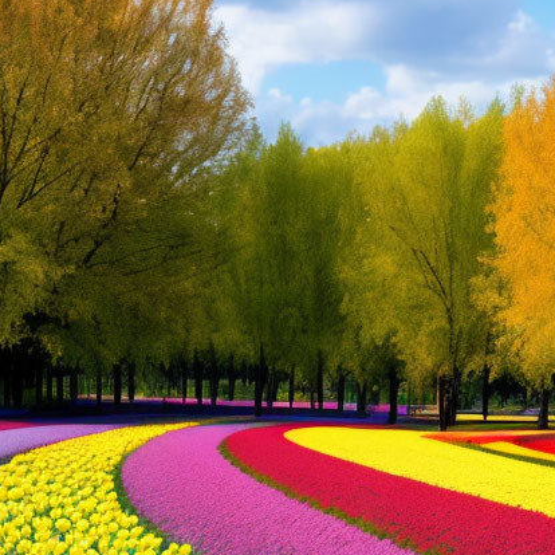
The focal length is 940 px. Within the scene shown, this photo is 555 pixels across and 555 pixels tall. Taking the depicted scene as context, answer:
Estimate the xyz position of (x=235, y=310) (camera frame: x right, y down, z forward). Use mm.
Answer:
(-1725, 1342, 38607)

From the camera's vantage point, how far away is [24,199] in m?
28.2

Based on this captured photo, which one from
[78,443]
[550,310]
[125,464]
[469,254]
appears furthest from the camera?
[469,254]

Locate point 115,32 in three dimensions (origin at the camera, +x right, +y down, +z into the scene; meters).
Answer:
(-5.23, -7.92, 30.43)

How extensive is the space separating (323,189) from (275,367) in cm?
842

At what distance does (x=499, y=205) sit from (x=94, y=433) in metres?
15.9

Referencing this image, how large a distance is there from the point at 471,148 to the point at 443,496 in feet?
82.4

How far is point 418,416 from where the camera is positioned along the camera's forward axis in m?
49.4

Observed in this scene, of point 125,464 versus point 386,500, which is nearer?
point 386,500

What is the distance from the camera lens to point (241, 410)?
46506 mm

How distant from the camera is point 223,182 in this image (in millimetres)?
35504

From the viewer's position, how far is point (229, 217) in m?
37.1

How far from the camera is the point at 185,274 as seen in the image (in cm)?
3271

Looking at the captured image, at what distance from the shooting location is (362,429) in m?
30.4

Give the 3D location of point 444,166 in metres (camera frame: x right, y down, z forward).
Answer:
(6.22, -4.12, 34.81)

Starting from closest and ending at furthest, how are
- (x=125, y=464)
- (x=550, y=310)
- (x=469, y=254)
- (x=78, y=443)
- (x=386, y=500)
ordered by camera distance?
(x=386, y=500) → (x=125, y=464) → (x=78, y=443) → (x=550, y=310) → (x=469, y=254)

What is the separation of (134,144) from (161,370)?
101ft

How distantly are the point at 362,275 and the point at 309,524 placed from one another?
89.3 ft

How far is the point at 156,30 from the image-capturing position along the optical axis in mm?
31365

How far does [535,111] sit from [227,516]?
2548cm

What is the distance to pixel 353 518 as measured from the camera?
35.6ft

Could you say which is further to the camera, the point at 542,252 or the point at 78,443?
the point at 542,252

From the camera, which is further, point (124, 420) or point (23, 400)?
point (23, 400)
